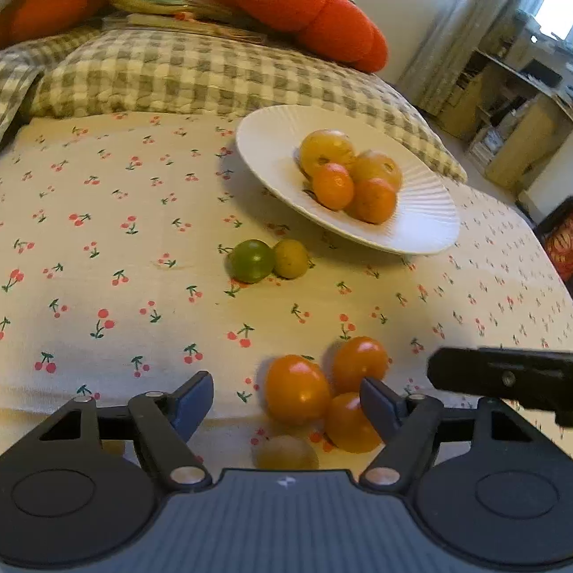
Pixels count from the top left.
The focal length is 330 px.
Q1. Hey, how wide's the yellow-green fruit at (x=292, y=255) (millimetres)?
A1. I'd put it at 22 millimetres.

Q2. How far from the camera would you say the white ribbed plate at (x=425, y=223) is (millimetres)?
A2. That's 272 millimetres.

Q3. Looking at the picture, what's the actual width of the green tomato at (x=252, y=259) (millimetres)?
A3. About 29 millimetres, judging by the image.

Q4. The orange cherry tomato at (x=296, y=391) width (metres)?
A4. Just about 0.030 metres.

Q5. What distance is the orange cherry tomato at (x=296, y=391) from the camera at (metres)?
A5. About 0.142 metres.

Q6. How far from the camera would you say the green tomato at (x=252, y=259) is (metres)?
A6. Depth: 0.202 metres.

